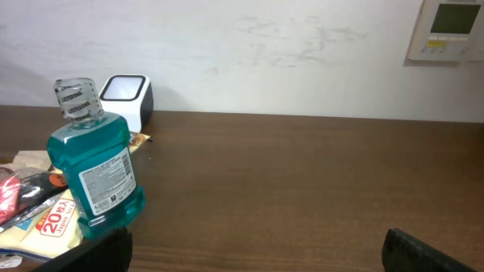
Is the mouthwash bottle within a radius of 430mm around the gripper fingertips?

yes

